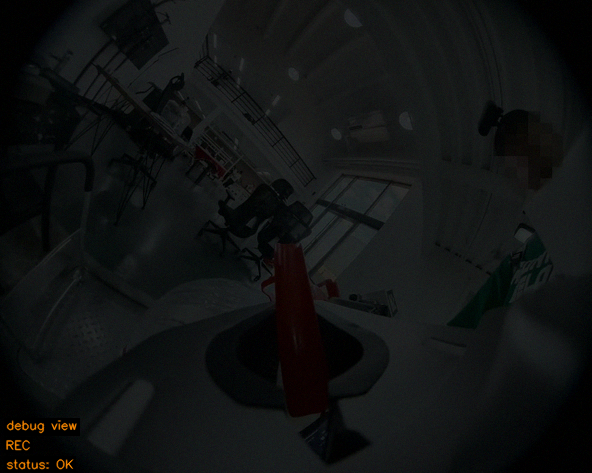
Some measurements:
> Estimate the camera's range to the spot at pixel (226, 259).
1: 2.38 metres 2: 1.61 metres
2
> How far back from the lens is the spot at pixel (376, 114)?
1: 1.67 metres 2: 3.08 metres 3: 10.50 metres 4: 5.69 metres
2
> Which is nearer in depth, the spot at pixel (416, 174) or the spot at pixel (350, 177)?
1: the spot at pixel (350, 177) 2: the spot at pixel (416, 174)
2
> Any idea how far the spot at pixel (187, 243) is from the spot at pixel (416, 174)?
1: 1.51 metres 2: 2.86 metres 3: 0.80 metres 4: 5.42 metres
4
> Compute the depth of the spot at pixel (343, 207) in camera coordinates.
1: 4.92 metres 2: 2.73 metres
1
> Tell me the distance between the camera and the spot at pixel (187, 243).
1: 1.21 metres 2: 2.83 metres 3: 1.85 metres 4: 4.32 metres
1
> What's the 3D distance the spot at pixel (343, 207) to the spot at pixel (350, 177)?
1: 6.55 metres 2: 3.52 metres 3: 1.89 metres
3
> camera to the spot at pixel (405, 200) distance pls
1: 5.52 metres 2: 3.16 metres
2
